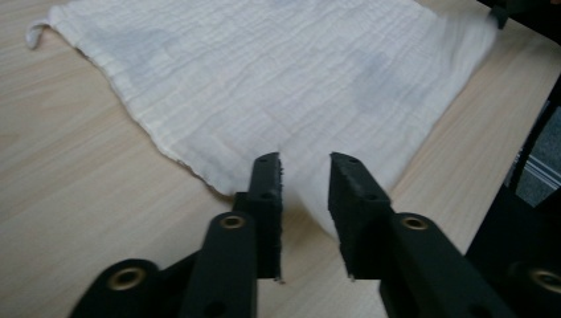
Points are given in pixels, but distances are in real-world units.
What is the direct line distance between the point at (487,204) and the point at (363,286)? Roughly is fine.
4 inches
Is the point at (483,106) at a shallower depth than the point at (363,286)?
No
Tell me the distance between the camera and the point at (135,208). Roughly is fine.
Somewhere near 6 inches.
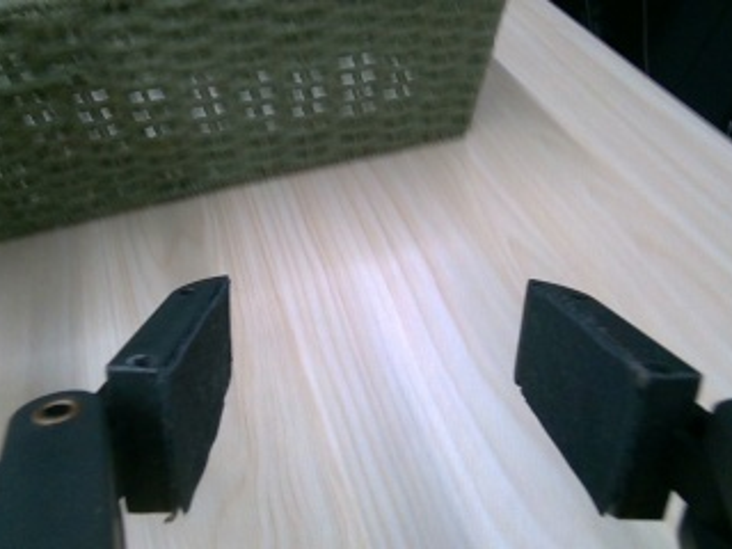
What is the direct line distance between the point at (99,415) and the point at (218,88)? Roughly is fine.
9 inches
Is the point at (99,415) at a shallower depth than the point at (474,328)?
Yes
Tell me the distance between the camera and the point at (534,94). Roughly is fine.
Somewhere near 14 inches.
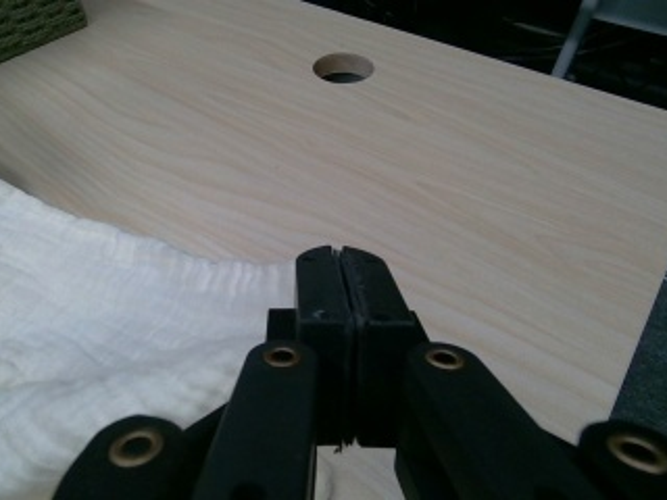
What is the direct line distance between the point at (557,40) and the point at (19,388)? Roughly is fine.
69 inches
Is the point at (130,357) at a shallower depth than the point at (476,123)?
Yes
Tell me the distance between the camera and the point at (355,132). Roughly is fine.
Somewhere near 12 inches.
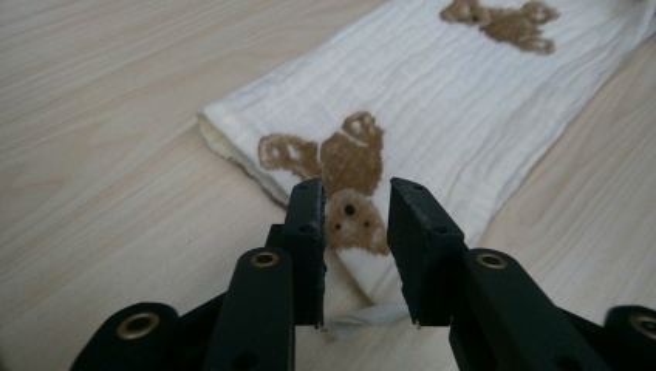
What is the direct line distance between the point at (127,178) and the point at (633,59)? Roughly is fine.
13 inches
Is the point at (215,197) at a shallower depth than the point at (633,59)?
Yes
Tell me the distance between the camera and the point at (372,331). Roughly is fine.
Somewhere near 5 inches.
